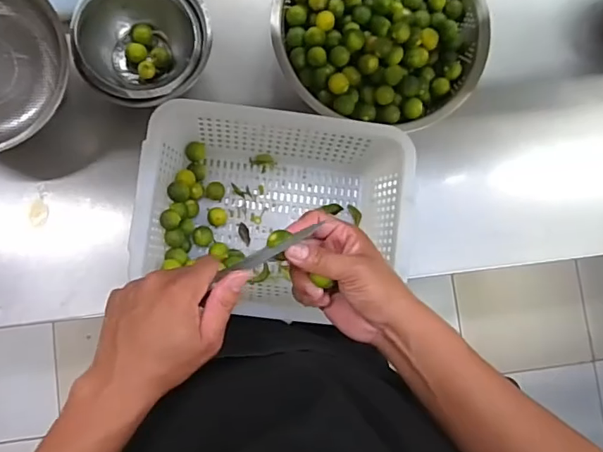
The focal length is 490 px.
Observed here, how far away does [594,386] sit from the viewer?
1602 mm

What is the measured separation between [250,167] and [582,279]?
1382mm

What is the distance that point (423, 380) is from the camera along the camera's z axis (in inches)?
17.15

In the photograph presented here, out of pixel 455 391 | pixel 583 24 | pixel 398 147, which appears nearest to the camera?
pixel 455 391

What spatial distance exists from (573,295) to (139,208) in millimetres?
1516

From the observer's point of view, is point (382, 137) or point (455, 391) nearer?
point (455, 391)

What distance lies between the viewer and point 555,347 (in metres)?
1.59

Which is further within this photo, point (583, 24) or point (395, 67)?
point (583, 24)

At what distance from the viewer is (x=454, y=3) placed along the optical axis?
0.66 metres

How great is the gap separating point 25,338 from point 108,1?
1.08m

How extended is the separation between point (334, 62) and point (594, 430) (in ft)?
5.08

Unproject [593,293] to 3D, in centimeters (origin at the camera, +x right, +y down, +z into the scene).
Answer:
(92.8, 21.7, 162.2)

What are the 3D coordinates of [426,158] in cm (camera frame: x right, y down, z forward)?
(20.4, -11.0, 82.2)

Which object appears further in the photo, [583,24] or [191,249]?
[583,24]

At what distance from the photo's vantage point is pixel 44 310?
0.62 m

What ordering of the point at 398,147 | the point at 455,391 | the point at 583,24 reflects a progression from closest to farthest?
1. the point at 455,391
2. the point at 398,147
3. the point at 583,24

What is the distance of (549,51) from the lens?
752mm

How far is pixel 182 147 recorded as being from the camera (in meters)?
0.63

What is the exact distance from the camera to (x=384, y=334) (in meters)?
0.44

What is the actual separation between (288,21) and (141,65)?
19.9cm

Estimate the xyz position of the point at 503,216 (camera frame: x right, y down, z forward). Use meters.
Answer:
(0.315, -0.015, 0.790)

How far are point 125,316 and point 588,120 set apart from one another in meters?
0.71

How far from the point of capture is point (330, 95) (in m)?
0.62
